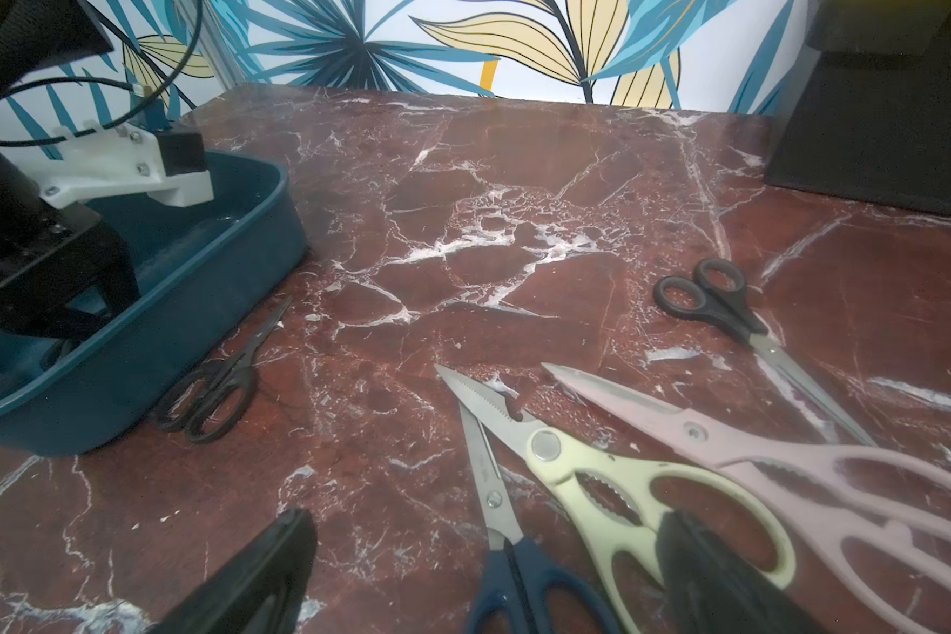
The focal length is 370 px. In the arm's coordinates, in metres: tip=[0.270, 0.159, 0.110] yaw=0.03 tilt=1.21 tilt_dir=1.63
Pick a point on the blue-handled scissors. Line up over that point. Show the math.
Blue-handled scissors: at (522, 572)
Going straight down, the gripper lands at: (502, 589)
Offset right in the picture ≈ 0.009 m
Offset up in the picture ≈ 0.006 m
Picture right, in the arm's axes = (cos(yaw), sin(yaw)) = (cos(0.03), sin(0.03)) = (1.000, 0.030)
Picture up, in the arm's axes = (-sin(yaw), cos(yaw)) = (-0.030, 1.000)
Move = offset right · picture right + offset up · picture up = 0.009 · (1.000, 0.030) + 0.006 · (-0.030, 1.000) = (0.009, 0.006) m
Target = tip + move = (0.270, 0.159) + (0.009, 0.006) = (0.279, 0.165) m
Distance to move = √(0.009² + 0.006²) = 0.011 m
Already lined up (within 0.02 m)? 0.011 < 0.02, so yes
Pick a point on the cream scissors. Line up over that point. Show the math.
Cream scissors: at (554, 455)
Going straight down, the gripper lands at: (502, 589)
Offset right in the picture ≈ 0.030 m
Offset up in the picture ≈ 0.054 m
Picture right, in the arm's axes = (cos(yaw), sin(yaw)) = (cos(0.03), sin(0.03)) = (1.000, 0.030)
Picture up, in the arm's axes = (-sin(yaw), cos(yaw)) = (-0.030, 1.000)
Move = offset right · picture right + offset up · picture up = 0.030 · (1.000, 0.030) + 0.054 · (-0.030, 1.000) = (0.028, 0.055) m
Target = tip + move = (0.270, 0.159) + (0.028, 0.055) = (0.298, 0.214) m
Distance to move = √(0.028² + 0.055²) = 0.062 m
Already lined up (within 0.02 m)? 0.062 ≥ 0.02, so no
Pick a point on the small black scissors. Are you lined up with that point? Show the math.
Small black scissors: at (216, 379)
Going straight down, the gripper lands at: (502, 589)
Offset right in the picture ≈ -0.196 m
Offset up in the picture ≈ 0.115 m
Picture right, in the arm's axes = (cos(yaw), sin(yaw)) = (cos(0.03), sin(0.03)) = (1.000, 0.030)
Picture up, in the arm's axes = (-sin(yaw), cos(yaw)) = (-0.030, 1.000)
Move = offset right · picture right + offset up · picture up = -0.196 · (1.000, 0.030) + 0.115 · (-0.030, 1.000) = (-0.199, 0.109) m
Target = tip + move = (0.270, 0.159) + (-0.199, 0.109) = (0.071, 0.268) m
Distance to move = √((-0.199)² + 0.109²) = 0.227 m
Lined up (within 0.02 m)? 0.227 ≥ 0.02, so no
